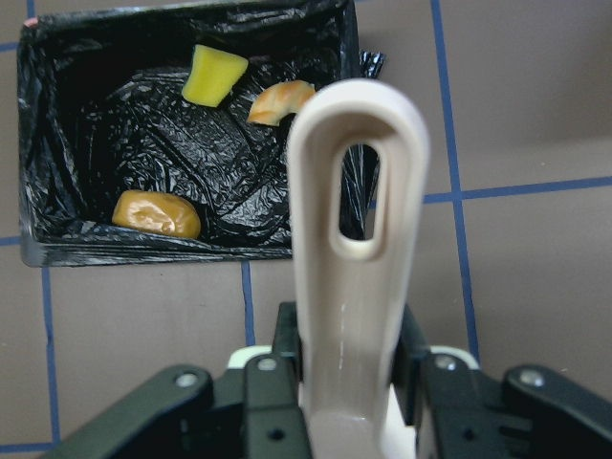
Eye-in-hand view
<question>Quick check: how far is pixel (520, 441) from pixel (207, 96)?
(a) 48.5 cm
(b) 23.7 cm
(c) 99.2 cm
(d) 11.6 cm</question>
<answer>(a) 48.5 cm</answer>
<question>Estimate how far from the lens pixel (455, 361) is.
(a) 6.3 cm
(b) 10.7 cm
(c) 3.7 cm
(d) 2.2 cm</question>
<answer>(b) 10.7 cm</answer>
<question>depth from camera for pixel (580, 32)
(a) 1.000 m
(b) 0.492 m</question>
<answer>(b) 0.492 m</answer>
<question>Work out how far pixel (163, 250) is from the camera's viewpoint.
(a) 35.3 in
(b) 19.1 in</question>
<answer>(b) 19.1 in</answer>
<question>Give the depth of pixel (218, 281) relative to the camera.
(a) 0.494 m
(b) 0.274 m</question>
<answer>(a) 0.494 m</answer>
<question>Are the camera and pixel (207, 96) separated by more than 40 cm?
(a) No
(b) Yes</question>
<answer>(b) Yes</answer>
